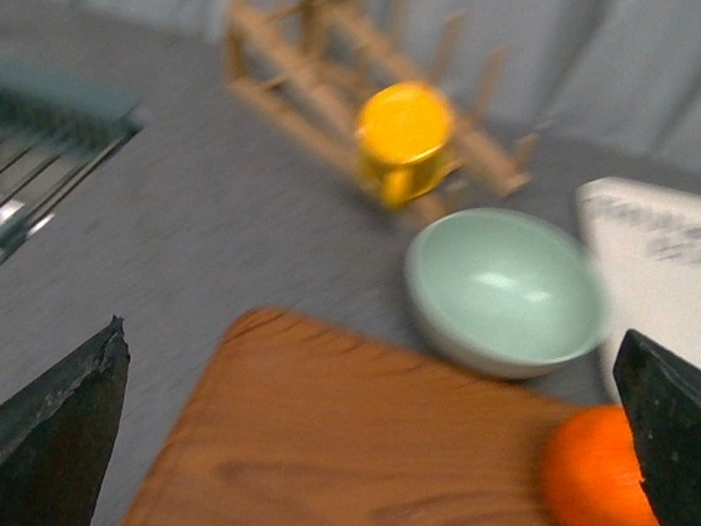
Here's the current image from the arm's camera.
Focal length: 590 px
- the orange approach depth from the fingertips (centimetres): 11
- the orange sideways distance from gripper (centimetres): right by 13
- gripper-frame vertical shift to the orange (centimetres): down by 20
